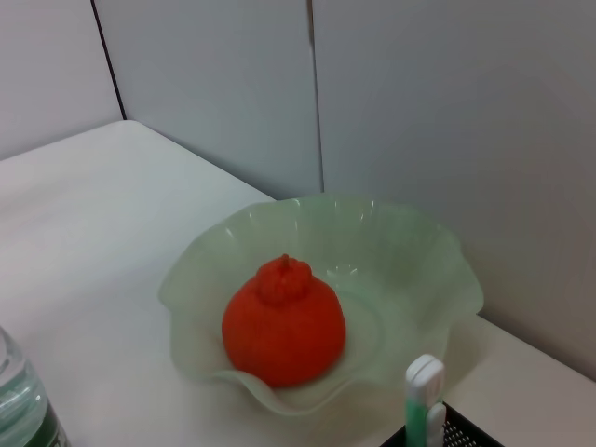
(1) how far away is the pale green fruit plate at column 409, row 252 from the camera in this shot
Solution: 43.5 cm
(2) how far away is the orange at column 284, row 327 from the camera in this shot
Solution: 35.2 cm
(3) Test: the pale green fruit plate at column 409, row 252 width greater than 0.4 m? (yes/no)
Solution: No
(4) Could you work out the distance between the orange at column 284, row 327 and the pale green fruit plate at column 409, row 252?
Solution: 13.2 cm
